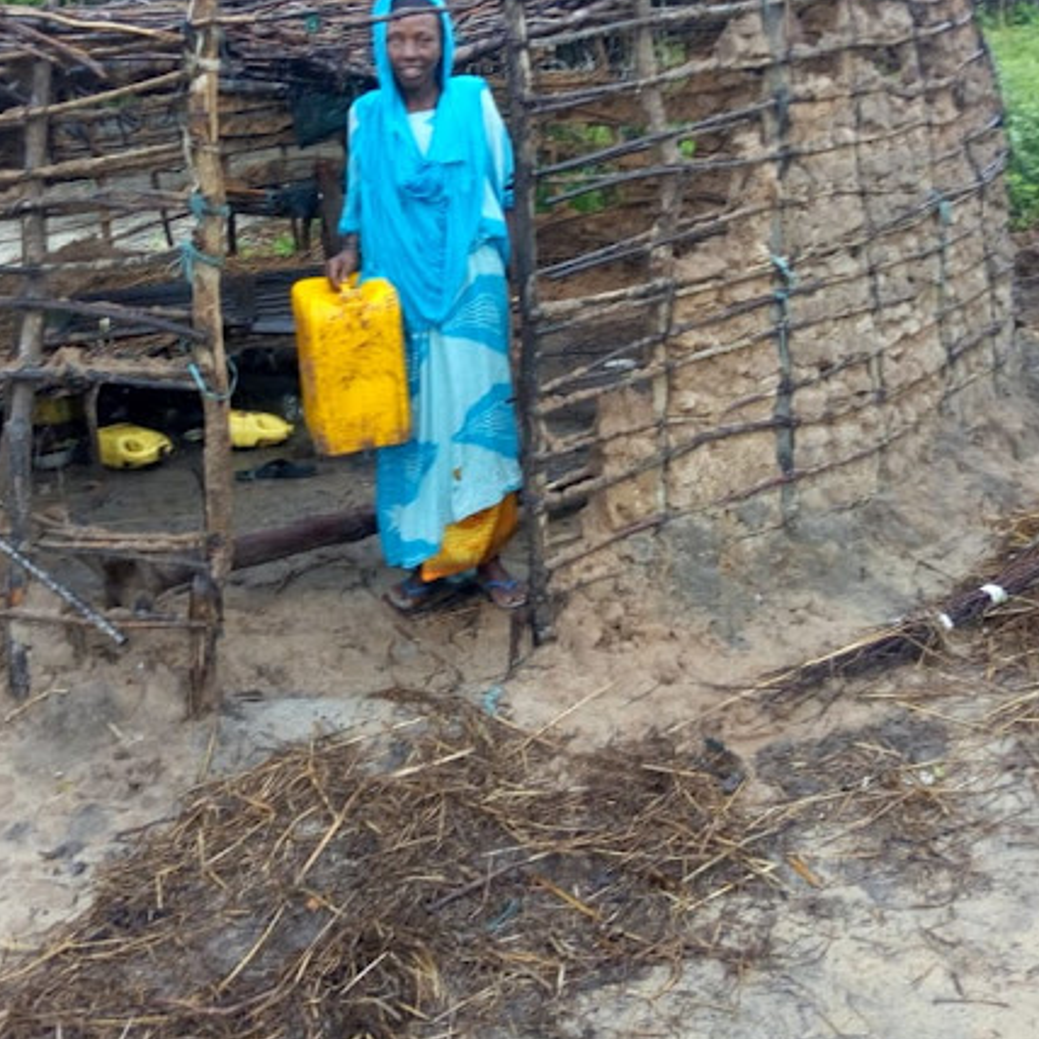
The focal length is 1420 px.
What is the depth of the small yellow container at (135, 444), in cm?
688.7
